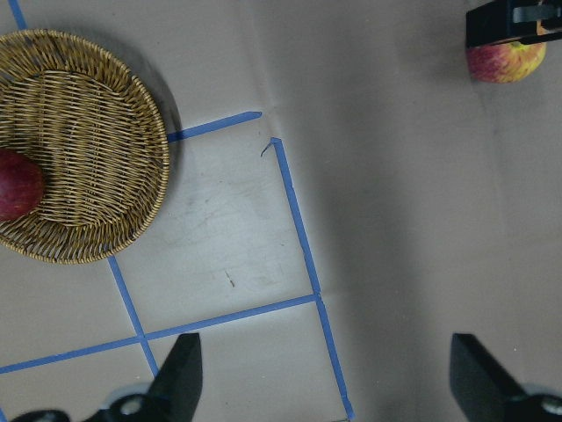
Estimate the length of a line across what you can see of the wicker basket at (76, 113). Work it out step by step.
Real size ≈ 24.3 cm
Edge pixels: (84, 40), (84, 262)
Apparent size = 262 − 40 = 222 px
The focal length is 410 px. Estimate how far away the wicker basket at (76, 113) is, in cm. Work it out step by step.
Distance from the camera = focal length × real size ÷ apparent size = 410 × 24.3 ÷ 222 = 44.9 cm
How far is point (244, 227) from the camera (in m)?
0.499
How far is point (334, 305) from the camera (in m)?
0.520
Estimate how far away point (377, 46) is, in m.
0.448
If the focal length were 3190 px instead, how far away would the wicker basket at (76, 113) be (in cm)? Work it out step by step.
Distance from the camera = focal length × real size ÷ apparent size = 3190 × 24.3 ÷ 222 = 349.2 cm
